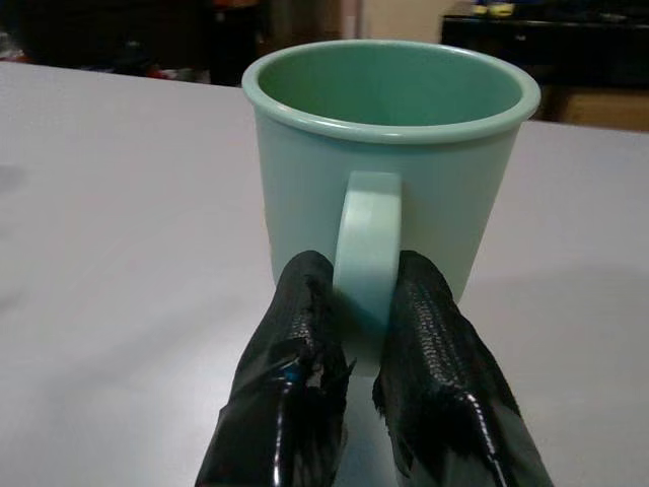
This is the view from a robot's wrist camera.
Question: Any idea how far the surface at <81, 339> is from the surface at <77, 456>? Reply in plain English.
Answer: The direct distance between the surface at <81, 339> and the surface at <77, 456> works out to 0.065 m.

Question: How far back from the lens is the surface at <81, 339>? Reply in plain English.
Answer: The range from the camera to the surface at <81, 339> is 0.211 m.

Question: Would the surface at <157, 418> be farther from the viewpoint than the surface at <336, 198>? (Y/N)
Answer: Y

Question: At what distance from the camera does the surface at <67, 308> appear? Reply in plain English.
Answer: The surface at <67, 308> has a depth from the camera of 0.230 m.

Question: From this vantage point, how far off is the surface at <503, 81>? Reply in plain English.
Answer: From the lens, the surface at <503, 81> is about 0.124 m away.

